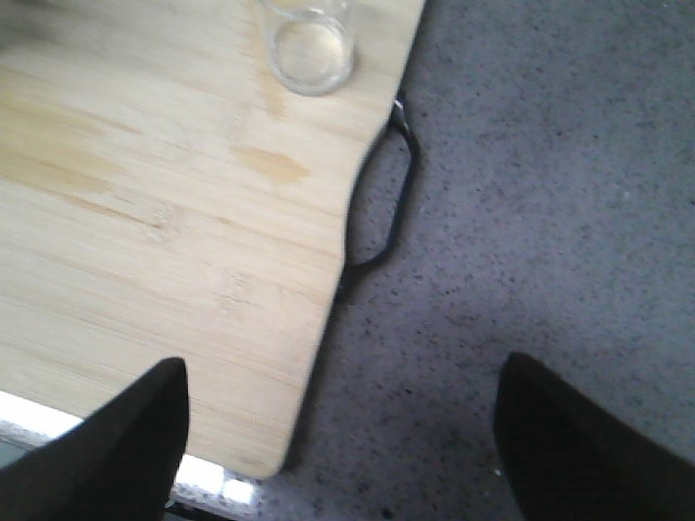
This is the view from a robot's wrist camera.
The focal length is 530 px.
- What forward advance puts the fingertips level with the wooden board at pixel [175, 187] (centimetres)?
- Roughly 14.4 centimetres
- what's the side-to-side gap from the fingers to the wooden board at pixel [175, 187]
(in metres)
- Left by 0.080 metres
